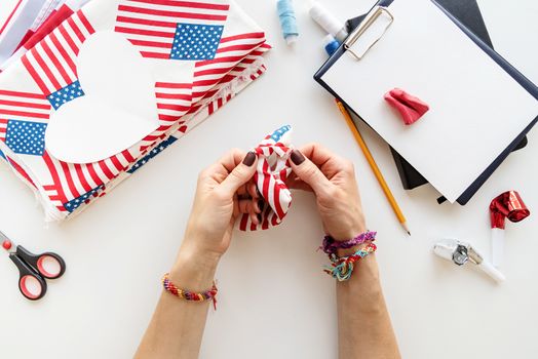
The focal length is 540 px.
Any idea how wide the pencil at [374, 166] is, in mm?
7 mm
What's the camera depth reading for the clipboard metal clip at [364, 28], in mm?
606 mm
Give the 3D distance separating the clipboard metal clip at [364, 28] and the flag print fabric piece in hands at [272, 180]. In mm, please.
205 mm
